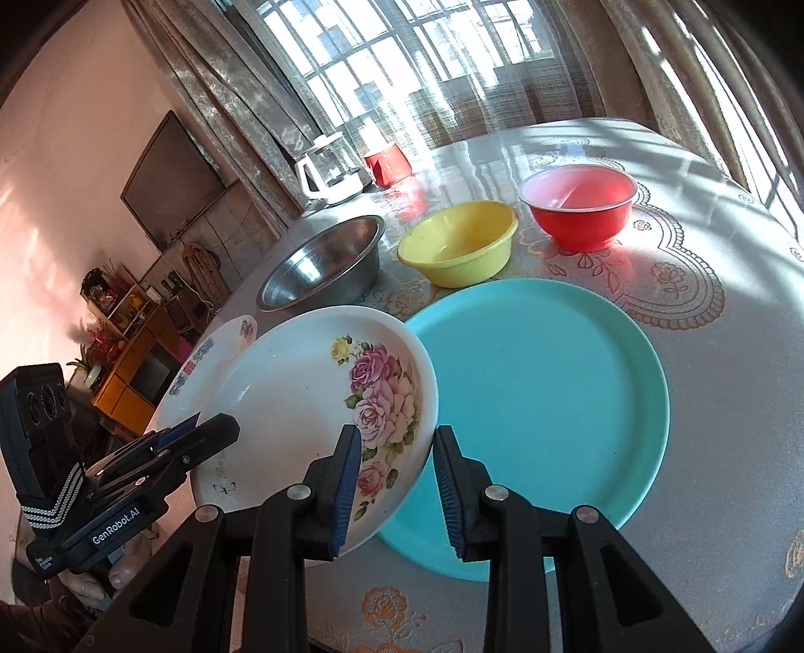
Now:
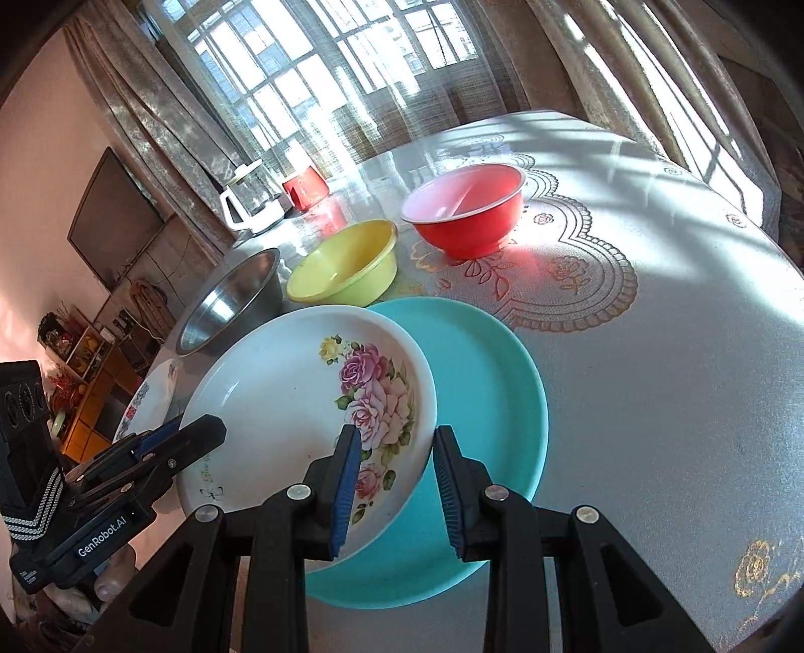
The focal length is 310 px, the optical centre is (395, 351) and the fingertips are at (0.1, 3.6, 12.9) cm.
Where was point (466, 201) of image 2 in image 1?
[572, 198]
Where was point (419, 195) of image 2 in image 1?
[534, 182]
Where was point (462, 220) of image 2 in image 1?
[580, 214]
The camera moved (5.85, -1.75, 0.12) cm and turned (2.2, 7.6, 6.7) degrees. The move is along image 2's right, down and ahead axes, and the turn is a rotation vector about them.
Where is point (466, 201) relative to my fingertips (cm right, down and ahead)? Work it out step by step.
In image 1: (572, 198)
Lens distortion: too large to triangulate
Estimated depth: about 27.9 cm
Right of the camera: about 7.2 cm
Down from the camera: about -15.0 cm
From the fingertips = (right, down, depth) - fingertips = (7.2, -15.0, 27.9) - (0.1, 3.6, 12.9) = (7.1, -18.6, 15.0) cm
Would the fingertips close on that exact spot? no
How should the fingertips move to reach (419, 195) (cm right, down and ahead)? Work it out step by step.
In image 1: (534, 182)
Lens distortion: too large to triangulate
Estimated depth: about 26.7 cm
Right of the camera: about 2.3 cm
Down from the camera: about -14.9 cm
From the fingertips = (right, down, depth) - fingertips = (2.3, -14.9, 26.7) - (0.1, 3.6, 12.9) = (2.2, -18.5, 13.8) cm
Would the fingertips close on that exact spot? no
